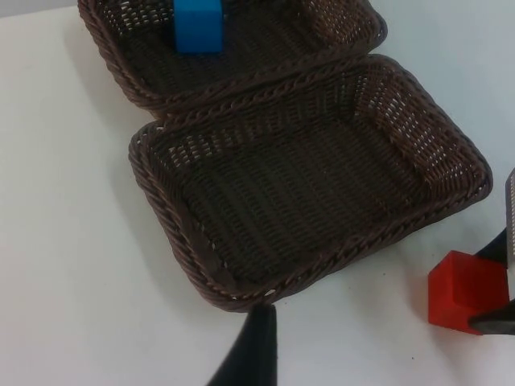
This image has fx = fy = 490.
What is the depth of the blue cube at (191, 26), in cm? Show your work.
Actual size ≈ 5.0 cm
Opposite edges: (175, 26), (222, 26)
Apparent size = 222 - 175 = 47 px
Depth = focal length × actual size / apparent size = 490 × 5.0 / 47 = 52.1 cm
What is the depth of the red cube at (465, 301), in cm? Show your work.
Actual size ≈ 6.4 cm
Opposite edges: (459, 329), (476, 257)
Apparent size = √((476 - 459)² + (329 - 257)²) = 74 px
Depth = focal length × actual size / apparent size = 490 × 6.4 / 74 = 42.4 cm
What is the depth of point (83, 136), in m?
0.503
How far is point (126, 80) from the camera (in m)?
0.448
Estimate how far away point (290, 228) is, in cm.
45.5
